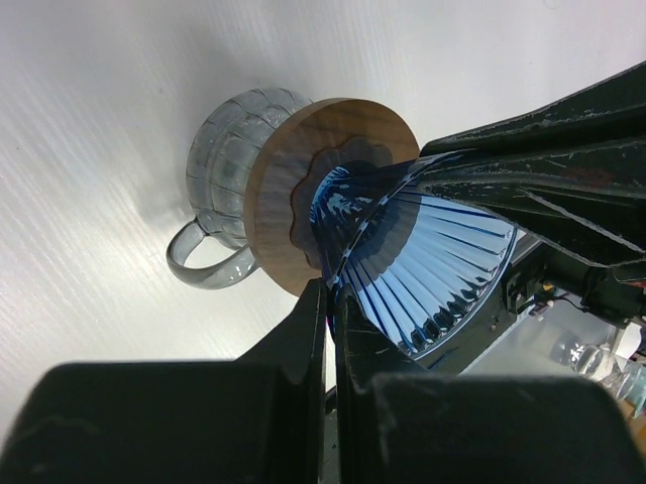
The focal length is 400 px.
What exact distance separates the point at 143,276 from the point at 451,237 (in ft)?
0.622

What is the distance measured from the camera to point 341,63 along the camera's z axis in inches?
10.77

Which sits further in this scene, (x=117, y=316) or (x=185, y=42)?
(x=117, y=316)

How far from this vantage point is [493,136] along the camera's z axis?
128mm

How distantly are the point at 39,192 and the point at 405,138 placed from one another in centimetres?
19.0

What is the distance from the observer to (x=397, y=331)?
17.7 centimetres

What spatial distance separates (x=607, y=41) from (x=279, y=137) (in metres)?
0.493

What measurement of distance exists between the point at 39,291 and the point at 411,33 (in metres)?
0.303

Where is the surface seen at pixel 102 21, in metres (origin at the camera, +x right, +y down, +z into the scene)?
(-0.111, -0.109, 0.192)

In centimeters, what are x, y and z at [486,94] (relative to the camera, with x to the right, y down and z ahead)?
(14.9, -14.0, 36.9)

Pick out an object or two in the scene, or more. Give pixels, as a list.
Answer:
- brown wooden ring (288, 193)
- grey glass mug (224, 151)

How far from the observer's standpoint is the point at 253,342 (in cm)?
32.2

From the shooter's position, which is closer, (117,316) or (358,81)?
(117,316)

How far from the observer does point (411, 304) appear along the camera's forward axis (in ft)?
0.606

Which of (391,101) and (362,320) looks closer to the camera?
(362,320)

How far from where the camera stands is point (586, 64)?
448 millimetres

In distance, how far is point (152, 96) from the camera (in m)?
0.216

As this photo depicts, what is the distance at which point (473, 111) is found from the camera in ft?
1.209
